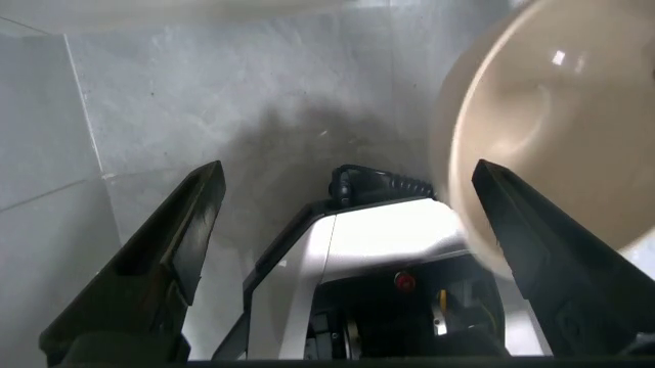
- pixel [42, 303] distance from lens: 0.435 metres
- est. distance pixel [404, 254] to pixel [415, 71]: 0.373 metres
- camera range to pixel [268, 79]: 0.595 metres
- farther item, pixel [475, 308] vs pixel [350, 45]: pixel [350, 45]
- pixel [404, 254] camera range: 0.456 metres
